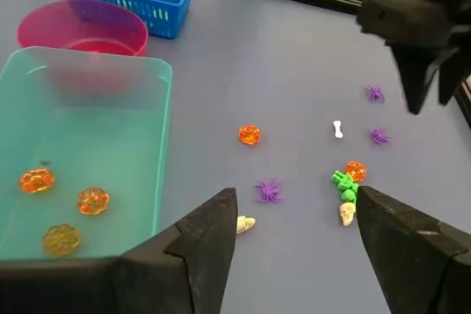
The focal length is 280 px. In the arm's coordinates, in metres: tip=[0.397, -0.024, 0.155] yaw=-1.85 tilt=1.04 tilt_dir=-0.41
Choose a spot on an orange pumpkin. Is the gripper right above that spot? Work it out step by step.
Orange pumpkin: at (250, 135)
Where the gripper would land: (240, 294)
Offset right in the picture ~ 0.000 m
Offset up in the picture ~ 0.160 m
Picture right, in the arm's axes = (cos(yaw), sin(yaw)) = (cos(-1.85), sin(-1.85)) = (-0.276, -0.961)
Picture up, in the arm's axes = (-sin(yaw), cos(yaw)) = (0.961, -0.276)
Move = offset right * picture right + offset up * picture up = 0.000 * (-0.276, -0.961) + 0.160 * (0.961, -0.276) = (0.154, -0.044) m
Target = tip + move = (0.397, -0.024) + (0.154, -0.044) = (0.551, -0.068) m
Length of the move = sqrt(0.154**2 + (-0.044)**2) = 0.160 m
Lined up (within 0.02 m)? 0.160 >= 0.02, so no
